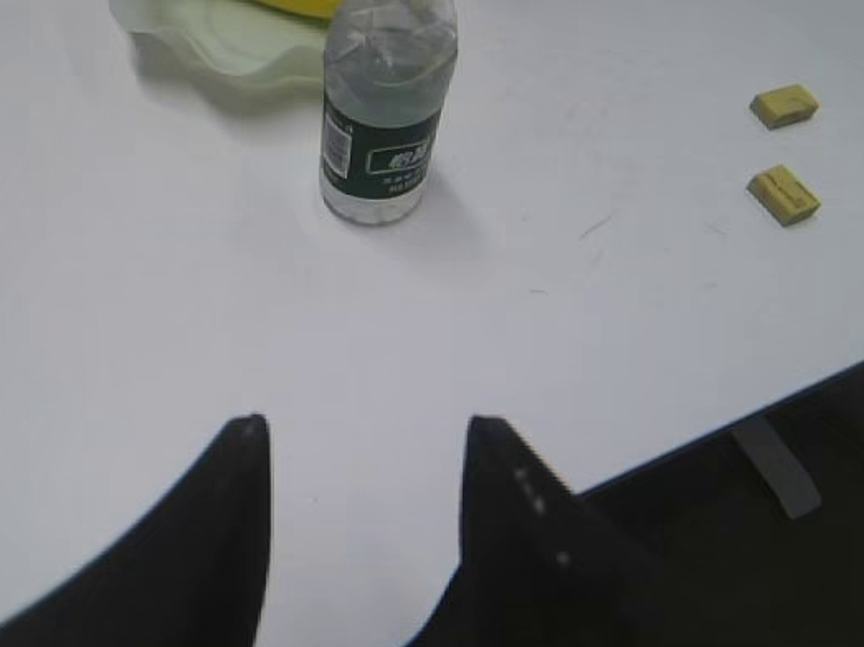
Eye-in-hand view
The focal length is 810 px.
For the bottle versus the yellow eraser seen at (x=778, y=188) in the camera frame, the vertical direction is up.
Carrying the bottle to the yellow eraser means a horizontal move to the right in the frame.
